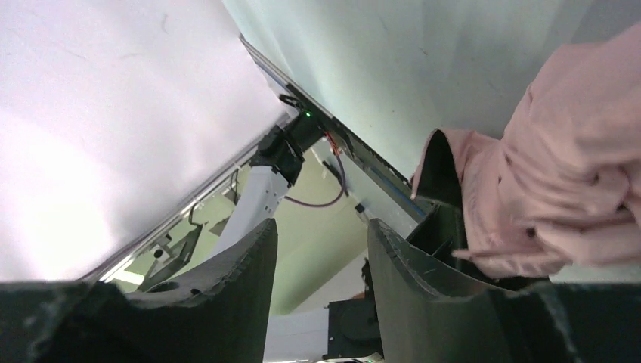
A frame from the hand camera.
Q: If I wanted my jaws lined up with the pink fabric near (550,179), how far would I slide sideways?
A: Just about 0.078 m right.
